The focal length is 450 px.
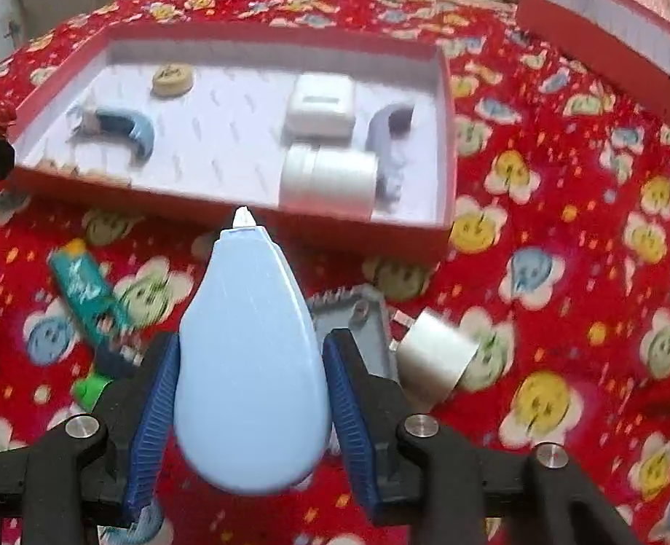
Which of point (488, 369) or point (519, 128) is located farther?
point (519, 128)

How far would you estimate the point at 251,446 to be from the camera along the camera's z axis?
103 mm

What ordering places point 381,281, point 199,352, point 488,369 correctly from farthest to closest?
point 381,281
point 488,369
point 199,352

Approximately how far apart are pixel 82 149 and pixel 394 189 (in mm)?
204

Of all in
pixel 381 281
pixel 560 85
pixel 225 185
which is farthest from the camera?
pixel 560 85

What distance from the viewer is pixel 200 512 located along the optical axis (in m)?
0.153

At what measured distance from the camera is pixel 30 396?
0.555ft

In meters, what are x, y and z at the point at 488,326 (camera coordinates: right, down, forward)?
(0.074, 0.026, 0.206)

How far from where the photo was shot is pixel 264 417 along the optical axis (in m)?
0.106

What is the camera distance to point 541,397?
0.175 m

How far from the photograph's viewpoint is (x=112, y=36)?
308 millimetres

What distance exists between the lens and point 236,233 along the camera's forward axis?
0.131m

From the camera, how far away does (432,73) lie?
0.986 ft

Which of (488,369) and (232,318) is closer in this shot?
(232,318)

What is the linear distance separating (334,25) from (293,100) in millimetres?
200

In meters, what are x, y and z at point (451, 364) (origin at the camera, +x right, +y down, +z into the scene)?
(0.046, 0.036, 0.169)

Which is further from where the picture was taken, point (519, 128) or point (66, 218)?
point (519, 128)

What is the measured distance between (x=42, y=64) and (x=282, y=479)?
1.411 ft

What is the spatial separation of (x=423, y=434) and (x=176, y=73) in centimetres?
30.3

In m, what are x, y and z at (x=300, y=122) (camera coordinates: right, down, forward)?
(-0.019, -0.089, 0.256)

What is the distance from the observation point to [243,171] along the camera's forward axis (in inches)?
9.84

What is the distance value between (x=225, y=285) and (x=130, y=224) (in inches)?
5.37

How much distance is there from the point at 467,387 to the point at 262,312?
4.45 inches
